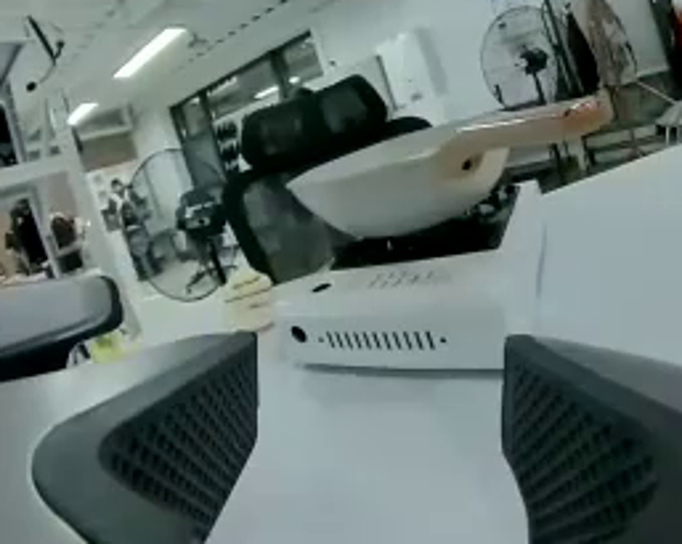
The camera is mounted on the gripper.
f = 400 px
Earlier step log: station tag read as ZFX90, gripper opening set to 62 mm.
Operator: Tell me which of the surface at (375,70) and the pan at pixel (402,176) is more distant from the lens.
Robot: surface at (375,70)
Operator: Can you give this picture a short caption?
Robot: Gripper facing a pan on a stove
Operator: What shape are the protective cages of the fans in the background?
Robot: Round
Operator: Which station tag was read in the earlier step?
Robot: The station tag was read as ZFX90.
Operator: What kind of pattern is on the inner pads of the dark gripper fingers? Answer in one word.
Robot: Grid
